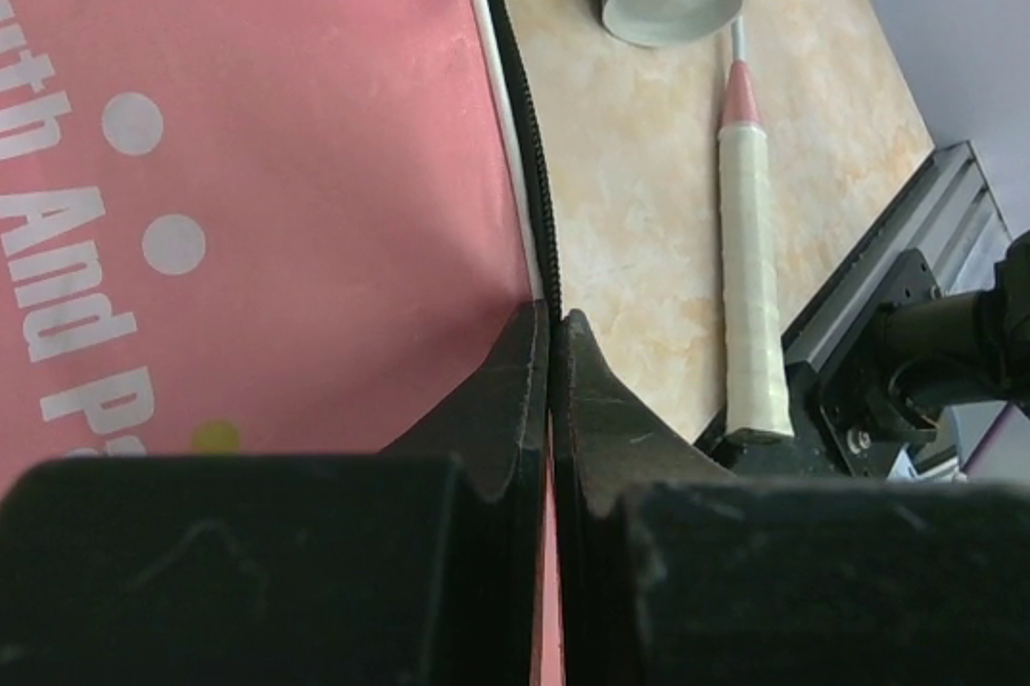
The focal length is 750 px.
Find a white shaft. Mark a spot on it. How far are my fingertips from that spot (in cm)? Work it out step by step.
Where the fingertips would meet: pixel (549, 329), depth ~ 14.9 cm
White shaft: pixel (758, 412), depth ~ 32.9 cm
Forward = object depth - fingertip depth = 32.9 - 14.9 = 18.0 cm
Right of the fingertips ~ 9.3 cm
Down from the fingertips ~ 6.0 cm
Distance = sqrt(forward**2 + right**2 + down**2) = sqrt(18.0**2 + 9.3**2 + 6.0**2) = 21.1 cm
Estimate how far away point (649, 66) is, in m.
0.382
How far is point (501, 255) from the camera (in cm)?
14.6
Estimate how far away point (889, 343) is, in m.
0.434
